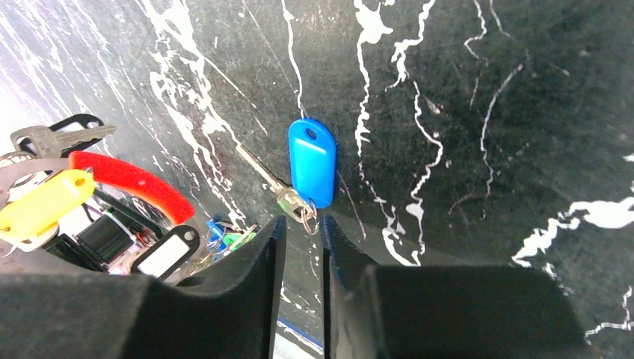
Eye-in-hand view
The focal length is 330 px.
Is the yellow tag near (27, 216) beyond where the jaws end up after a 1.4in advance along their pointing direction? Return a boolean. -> false
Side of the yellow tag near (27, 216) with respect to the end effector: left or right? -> left
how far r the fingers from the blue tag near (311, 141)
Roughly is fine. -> 4cm
